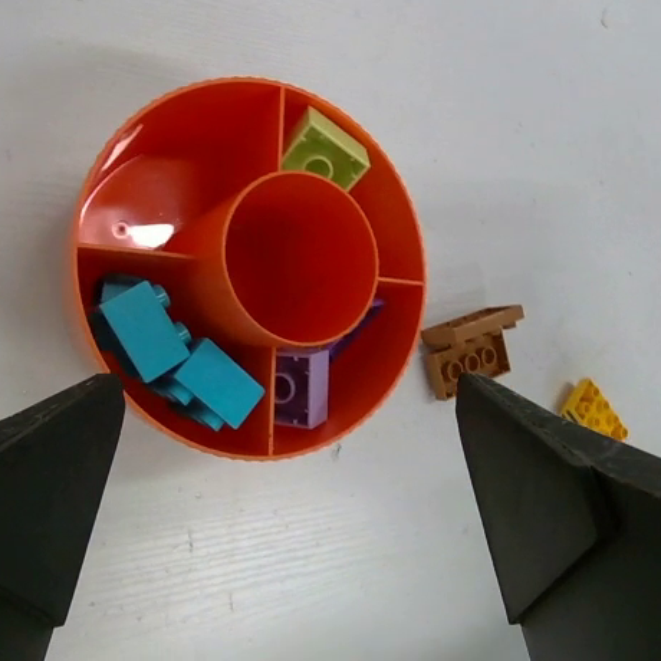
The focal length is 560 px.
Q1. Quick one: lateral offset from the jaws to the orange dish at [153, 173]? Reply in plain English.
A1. 3 inches left to line up with the orange dish at [153, 173].

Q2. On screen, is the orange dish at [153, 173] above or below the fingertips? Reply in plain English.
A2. In the image, the orange dish at [153, 173] is above the fingertips.

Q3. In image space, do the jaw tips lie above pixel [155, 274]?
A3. No.

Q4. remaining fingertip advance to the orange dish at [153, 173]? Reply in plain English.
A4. Something like 6 inches.

